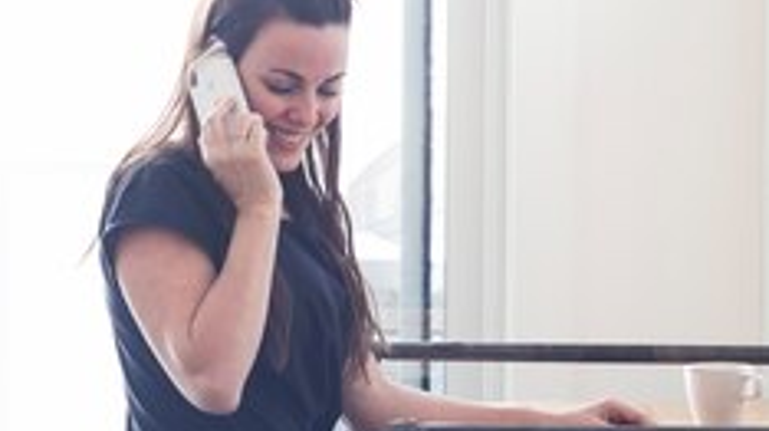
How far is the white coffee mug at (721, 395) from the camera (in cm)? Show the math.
Edge pixels: (685, 393), (758, 393)
Real size ≈ 8.3 cm
Size in the image = 758 − 685 = 73 px
Focal length ≈ 2370 px
Distance = focal length × real size ÷ size in the image = 2370 × 8.3 ÷ 73 = 269.5 cm
